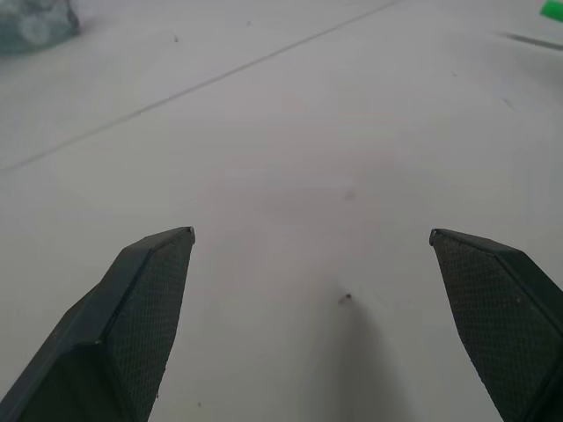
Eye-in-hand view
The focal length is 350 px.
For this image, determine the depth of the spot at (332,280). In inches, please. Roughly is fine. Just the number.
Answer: 6
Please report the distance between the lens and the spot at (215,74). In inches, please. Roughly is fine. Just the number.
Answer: 11
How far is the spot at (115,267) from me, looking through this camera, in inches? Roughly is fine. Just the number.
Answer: 3
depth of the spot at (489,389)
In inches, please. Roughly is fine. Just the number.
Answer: 3
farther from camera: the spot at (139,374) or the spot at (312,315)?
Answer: spot at (312,315)
